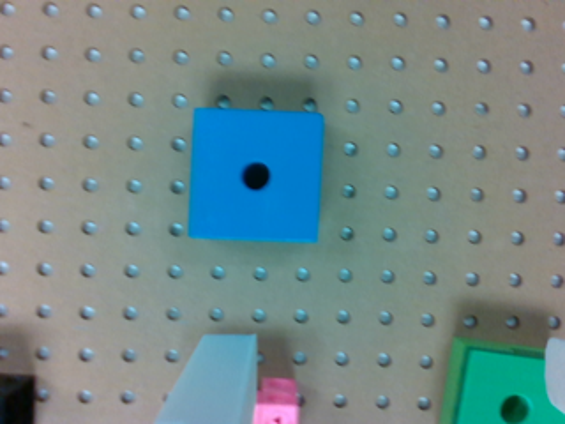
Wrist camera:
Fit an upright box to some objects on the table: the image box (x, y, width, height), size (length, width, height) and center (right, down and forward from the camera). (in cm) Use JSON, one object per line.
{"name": "blue square block", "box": [189, 108, 134, 134], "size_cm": [6.9, 6.9, 3.0], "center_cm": [-1.4, -2.0, 30.5]}
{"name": "pink plastic block", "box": [261, 378, 36, 18], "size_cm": [1.9, 0.5, 1.8], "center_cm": [-0.3, 10.1, 31.7]}

